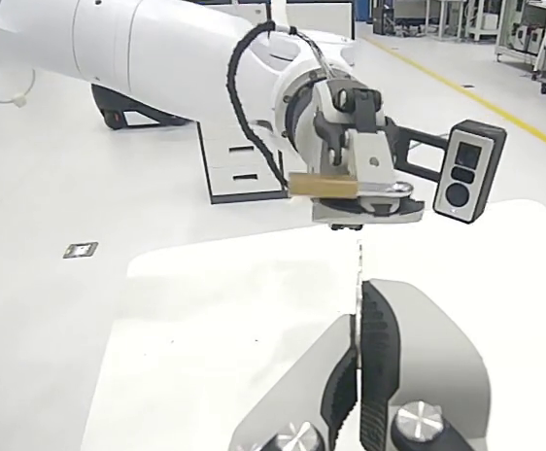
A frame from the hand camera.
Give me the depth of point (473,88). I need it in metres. Around 4.35 m
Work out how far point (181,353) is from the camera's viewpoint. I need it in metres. Around 0.47 m
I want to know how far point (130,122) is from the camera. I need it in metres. Around 4.27 m
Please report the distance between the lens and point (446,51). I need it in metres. Around 5.71 m
